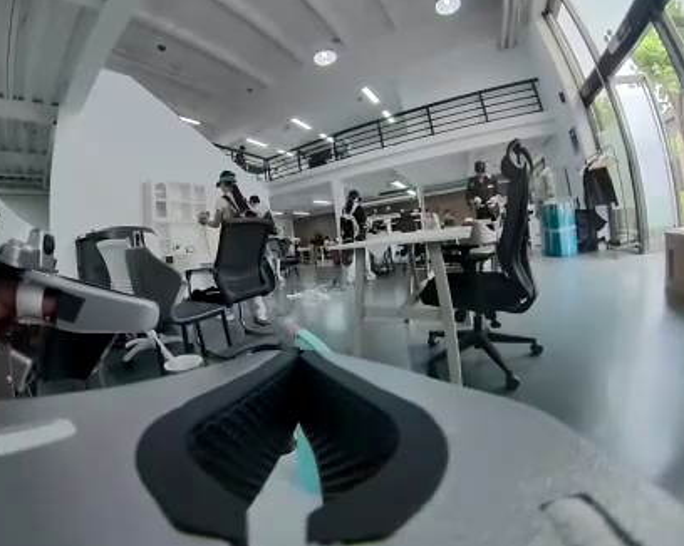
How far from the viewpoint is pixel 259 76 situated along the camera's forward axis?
5.778 metres

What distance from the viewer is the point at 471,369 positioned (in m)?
1.336

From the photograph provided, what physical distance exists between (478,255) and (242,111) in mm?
8819

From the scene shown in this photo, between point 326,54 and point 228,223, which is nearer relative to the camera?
point 228,223

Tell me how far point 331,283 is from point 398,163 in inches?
132.92

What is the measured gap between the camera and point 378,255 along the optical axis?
465.7 cm

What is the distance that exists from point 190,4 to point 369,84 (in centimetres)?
498.5

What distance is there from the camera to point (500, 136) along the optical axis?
4.543 meters

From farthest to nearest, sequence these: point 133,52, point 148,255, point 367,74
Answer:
point 367,74 > point 133,52 > point 148,255

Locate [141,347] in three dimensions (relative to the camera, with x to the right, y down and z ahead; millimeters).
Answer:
(-1396, 593, 1478)

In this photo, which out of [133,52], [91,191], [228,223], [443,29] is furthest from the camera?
[443,29]

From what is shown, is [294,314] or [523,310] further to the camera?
[294,314]

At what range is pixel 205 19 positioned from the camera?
10.935ft

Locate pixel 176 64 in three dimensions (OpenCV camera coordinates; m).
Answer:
(-4.132, -5.302, 4.274)

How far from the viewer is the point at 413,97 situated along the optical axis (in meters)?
5.316

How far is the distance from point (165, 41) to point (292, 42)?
3.264 m

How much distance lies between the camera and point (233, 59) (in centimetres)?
482.3

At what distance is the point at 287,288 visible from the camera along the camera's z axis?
421.7 centimetres

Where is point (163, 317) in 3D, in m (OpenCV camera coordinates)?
(-0.895, 0.258, 1.110)

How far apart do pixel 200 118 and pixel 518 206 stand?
9.307 meters

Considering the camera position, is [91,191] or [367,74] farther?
[367,74]

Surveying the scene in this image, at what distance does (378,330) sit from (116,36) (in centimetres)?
298.0

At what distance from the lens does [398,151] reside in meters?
5.528
